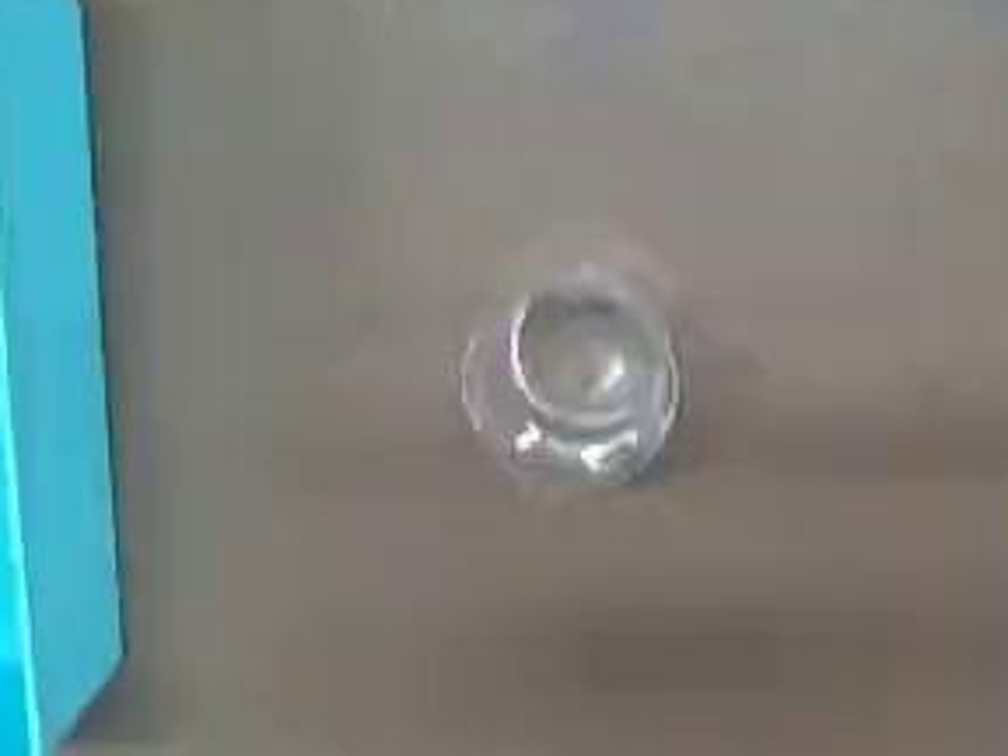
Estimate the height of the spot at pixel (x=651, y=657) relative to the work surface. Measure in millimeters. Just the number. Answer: 0
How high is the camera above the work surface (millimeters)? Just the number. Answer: 583
